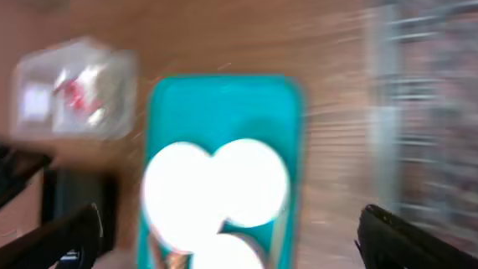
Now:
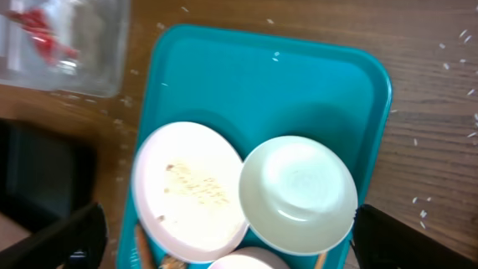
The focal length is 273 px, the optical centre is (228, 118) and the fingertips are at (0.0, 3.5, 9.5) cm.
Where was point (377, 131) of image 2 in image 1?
[301, 130]
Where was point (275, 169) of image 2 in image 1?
[234, 162]
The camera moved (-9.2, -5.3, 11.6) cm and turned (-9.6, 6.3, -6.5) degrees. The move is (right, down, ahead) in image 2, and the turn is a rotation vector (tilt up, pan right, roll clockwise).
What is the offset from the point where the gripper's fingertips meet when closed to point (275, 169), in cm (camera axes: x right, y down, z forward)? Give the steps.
Match in image 1: (234, 162)
Lens distortion: small
Corrected for the turn = (234, 162) rotated by (9.6, -6.3, 6.5) degrees = (202, 115)
Shift in x = 202 - 275 = -73 px
Pixels from centre = 202 - 228 = -26 px
Depth = (focal length × move right - pixels from centre × move ahead) / shift = (273 × (-9.2) - (-26) × 11.6) / (-73) = (-2511.6 - (-301.6)) / (-73) = -2210 / (-73) = 30.3 cm
Right of the camera = (x - centre x) × depth / focal length = (275 - 228) × 30.3 / 273 = 5.2 cm
Down from the camera = (y - centre y) × depth / focal length = (169 - 118) × 30.3 / 273 = 5.7 cm
Offset = (right, down, depth) - fingertips = (5.2, 5.7, 30.3) - (0.0, 3.5, 9.5) = (5.2, 2.2, 20.8) cm
If I closed now, would that point be between the fingertips? no
